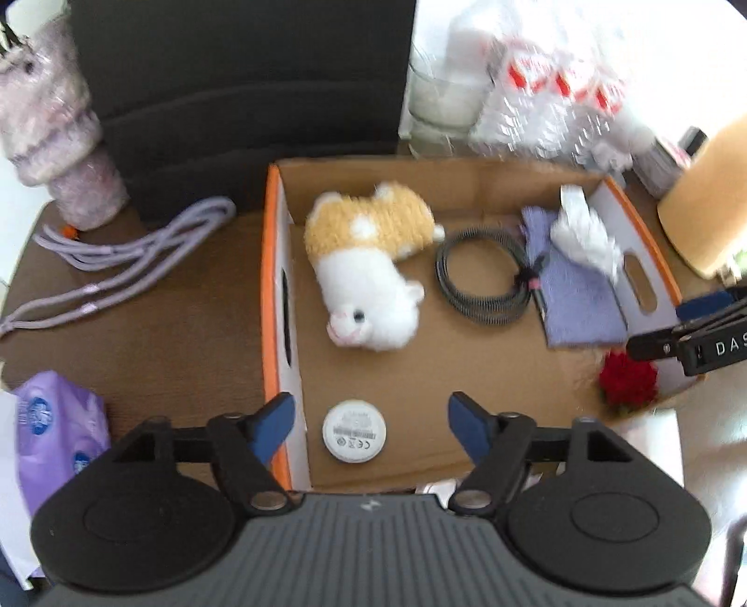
### Camera-to-round white disc range?
Close to 21.4 cm.

### Could you tell me the width of the round white disc?
4.1 cm

### From the camera, how far is the cardboard box?
About 18.9 cm from the camera.

